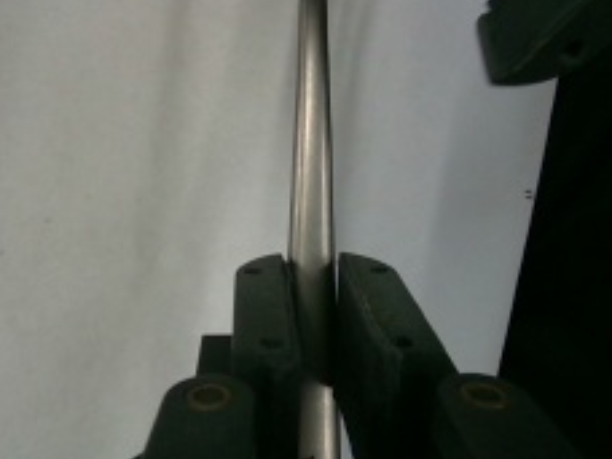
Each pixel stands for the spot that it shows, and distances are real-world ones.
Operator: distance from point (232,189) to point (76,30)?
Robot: 61 millimeters
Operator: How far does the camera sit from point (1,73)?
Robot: 154 millimeters
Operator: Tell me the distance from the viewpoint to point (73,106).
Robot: 157 millimeters
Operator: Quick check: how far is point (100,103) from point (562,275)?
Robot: 185 millimeters
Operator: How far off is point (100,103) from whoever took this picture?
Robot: 158 millimeters
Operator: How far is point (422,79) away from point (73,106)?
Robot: 99 millimeters
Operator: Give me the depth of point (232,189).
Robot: 162 millimeters
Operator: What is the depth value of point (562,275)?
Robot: 238 millimeters
